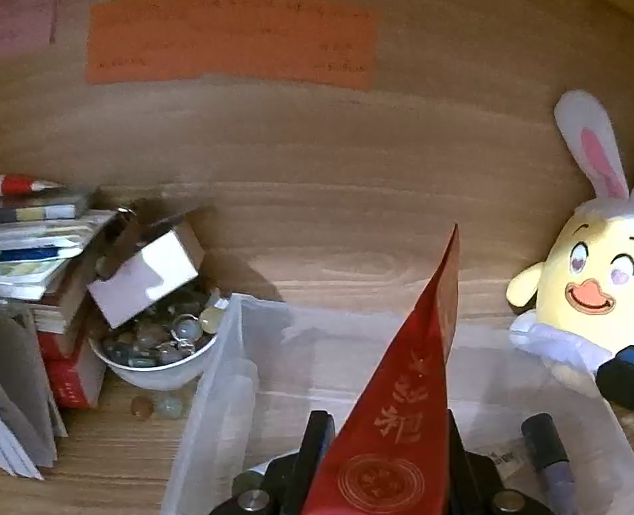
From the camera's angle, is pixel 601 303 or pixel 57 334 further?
pixel 601 303

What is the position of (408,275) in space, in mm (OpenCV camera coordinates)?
(84, 16, 373)

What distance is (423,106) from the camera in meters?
0.296

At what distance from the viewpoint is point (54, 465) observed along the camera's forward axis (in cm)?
21.5

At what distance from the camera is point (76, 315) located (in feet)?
0.785

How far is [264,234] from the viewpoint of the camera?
330mm

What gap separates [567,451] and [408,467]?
10.02 inches

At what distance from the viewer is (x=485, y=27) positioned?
265 millimetres

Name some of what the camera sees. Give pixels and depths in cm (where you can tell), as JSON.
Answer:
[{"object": "red packet", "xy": [416, 356], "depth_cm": 9.6}, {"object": "clear plastic bin", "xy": [224, 396]}, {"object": "orange note", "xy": [231, 39], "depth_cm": 25.2}, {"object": "white bowl", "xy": [157, 373], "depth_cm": 24.4}]

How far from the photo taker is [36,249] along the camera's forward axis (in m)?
0.197

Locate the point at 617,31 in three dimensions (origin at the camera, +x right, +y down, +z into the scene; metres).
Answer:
(0.259, -0.228, 0.262)

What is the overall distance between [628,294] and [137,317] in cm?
36.6

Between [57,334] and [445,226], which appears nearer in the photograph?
[57,334]

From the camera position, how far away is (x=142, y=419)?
0.862ft

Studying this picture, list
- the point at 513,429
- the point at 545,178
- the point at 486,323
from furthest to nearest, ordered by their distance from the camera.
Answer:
the point at 486,323 > the point at 545,178 > the point at 513,429

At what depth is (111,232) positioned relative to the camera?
0.866 feet

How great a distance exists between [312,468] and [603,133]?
0.356 metres
